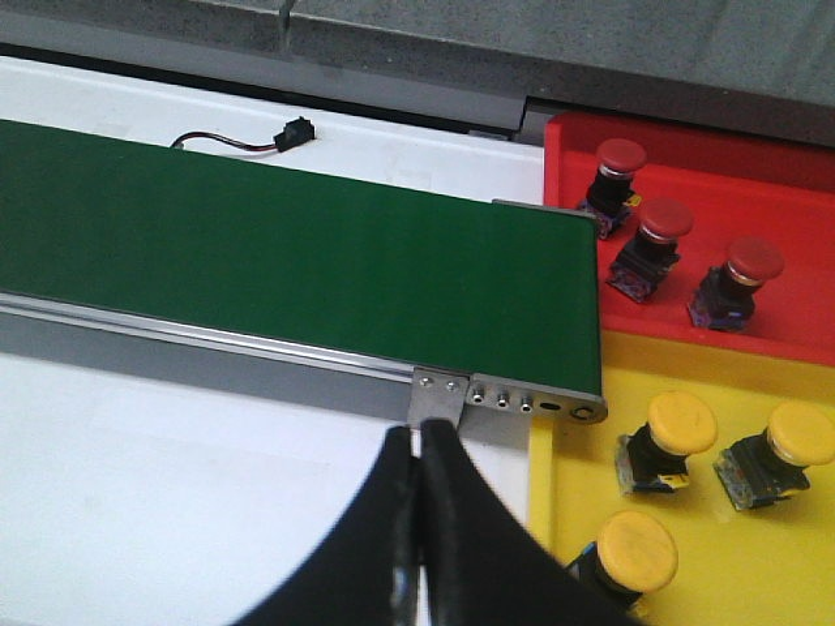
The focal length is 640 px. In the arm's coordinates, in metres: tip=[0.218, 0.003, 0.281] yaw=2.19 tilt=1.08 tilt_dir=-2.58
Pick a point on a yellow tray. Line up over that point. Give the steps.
Yellow tray: at (758, 566)
Going straight down, the gripper lands: below the image
Error right in the image ≈ 0.219 m
Error up in the image ≈ 0.078 m
Image right, in the arm's axes = (cos(yaw), sin(yaw)) = (cos(2.19), sin(2.19)) = (-0.580, 0.814)
Image up, in the arm's axes = (-sin(yaw), cos(yaw)) = (-0.814, -0.580)
Move = error right × image right + error up × image up = 0.219 × (-0.580, 0.814) + 0.078 × (-0.814, -0.580) = (-0.191, 0.133) m
New position = tip + move = (0.218, 0.003) + (-0.191, 0.133) = (0.027, 0.136) m
Length of the move = √((-0.191)² + 0.133²) = 0.233 m
Lined up before the move (within 0.02 m)? 0.233 ≥ 0.02, so no
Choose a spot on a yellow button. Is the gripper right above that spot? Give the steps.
Yellow button: at (636, 548)
Going straight down, the gripper lands: below the image
Error right in the image ≈ 0.116 m
Error up in the image ≈ 0.060 m
Image right, in the arm's axes = (cos(yaw), sin(yaw)) = (cos(2.19), sin(2.19)) = (-0.580, 0.814)
Image up, in the arm's axes = (-sin(yaw), cos(yaw)) = (-0.814, -0.580)
Move = error right × image right + error up × image up = 0.116 × (-0.580, 0.814) + 0.060 × (-0.814, -0.580) = (-0.116, 0.060) m
New position = tip + move = (0.218, 0.003) + (-0.116, 0.060) = (0.102, 0.063) m
Length of the move = √((-0.116)² + 0.060²) = 0.131 m
Lined up (within 0.02 m)? 0.131 ≥ 0.02, so no
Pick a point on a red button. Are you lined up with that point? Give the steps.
Red button: at (621, 155)
Going straight down, the gripper lands: below the image
Error right in the image ≈ 0.173 m
Error up in the image ≈ 0.356 m
Image right, in the arm's axes = (cos(yaw), sin(yaw)) = (cos(2.19), sin(2.19)) = (-0.580, 0.814)
Image up, in the arm's axes = (-sin(yaw), cos(yaw)) = (-0.814, -0.580)
Move = error right × image right + error up × image up = 0.173 × (-0.580, 0.814) + 0.356 × (-0.814, -0.580) = (-0.390, -0.066) m
New position = tip + move = (0.218, 0.003) + (-0.390, -0.066) = (-0.172, -0.063) m
Length of the move = √((-0.390)² + (-0.066)²) = 0.396 m
Lined up (within 0.02 m)? 0.396 ≥ 0.02, so no
